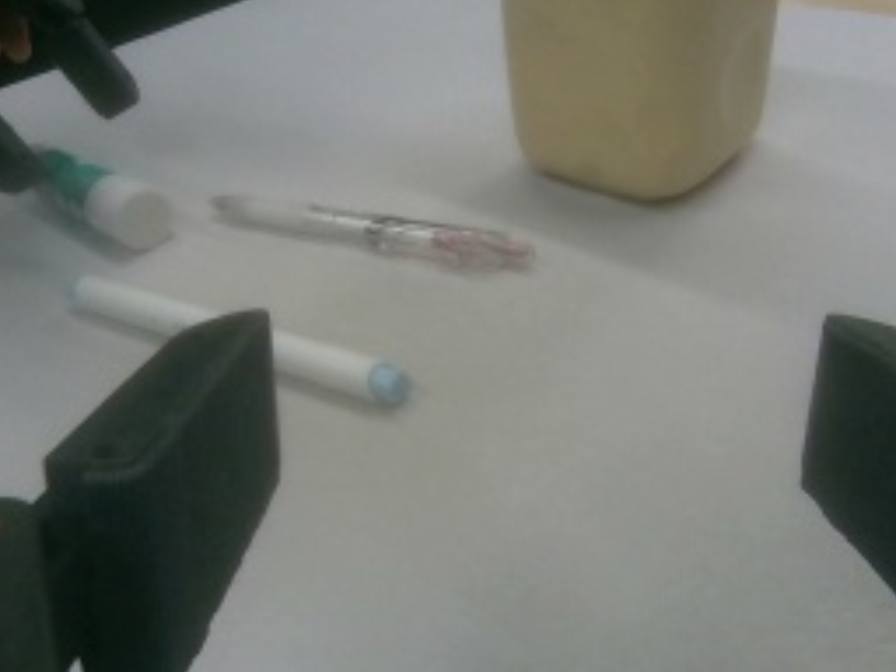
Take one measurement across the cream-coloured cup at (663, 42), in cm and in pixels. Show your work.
Actual size ~ 9.7 cm
Endpoints: (509, 42), (771, 42)
Size in pixels = 771 - 509 = 262 px
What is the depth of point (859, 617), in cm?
15.9
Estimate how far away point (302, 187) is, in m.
0.34
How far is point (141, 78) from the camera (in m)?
0.47
